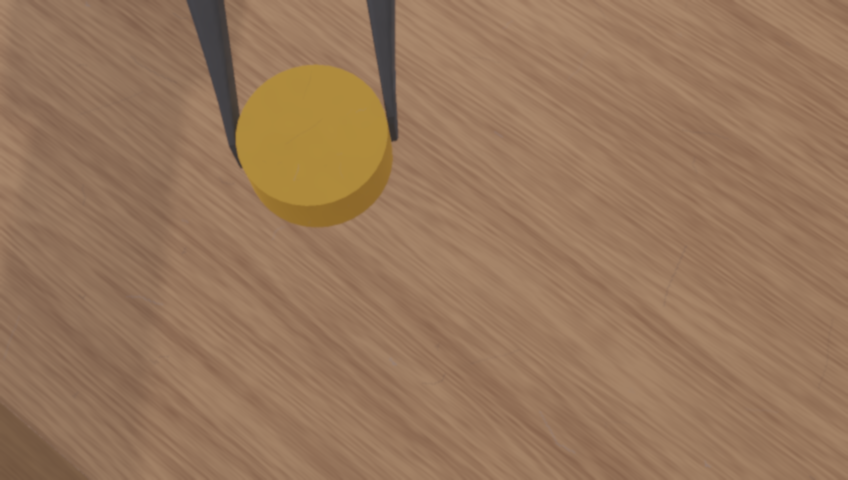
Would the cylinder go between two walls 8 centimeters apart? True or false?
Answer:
true
